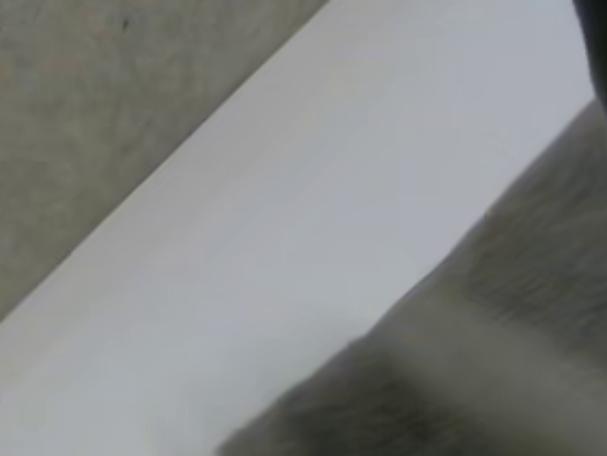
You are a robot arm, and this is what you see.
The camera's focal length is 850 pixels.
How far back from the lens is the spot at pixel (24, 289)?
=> It's about 26.1 in away.
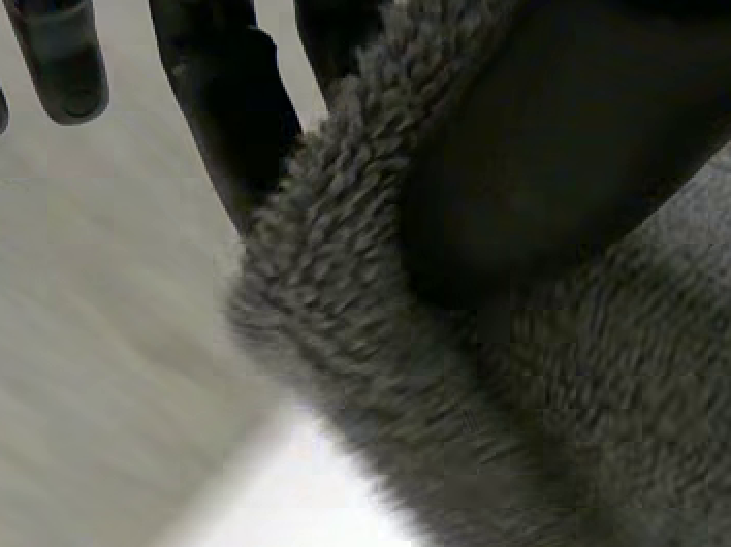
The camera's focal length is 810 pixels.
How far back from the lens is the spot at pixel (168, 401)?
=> It's about 24.1 in away.
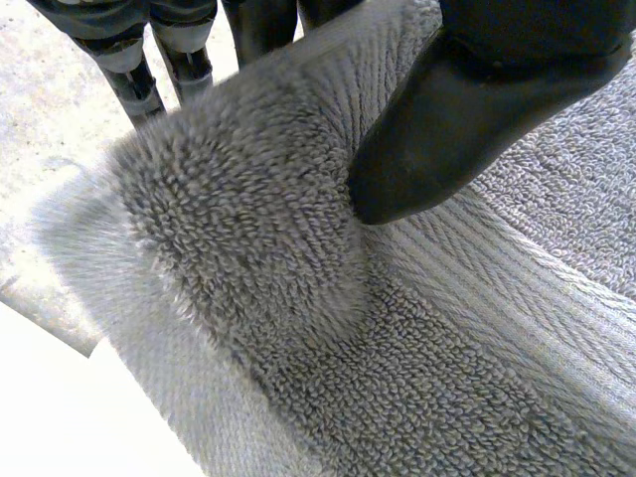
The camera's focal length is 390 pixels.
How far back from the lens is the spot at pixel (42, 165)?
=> It's about 19.4 in away.
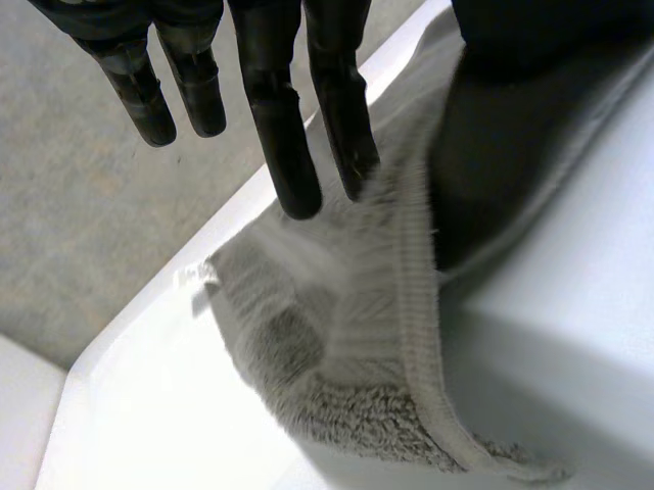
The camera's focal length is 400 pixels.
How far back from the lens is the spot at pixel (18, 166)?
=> It's about 21.7 in away.
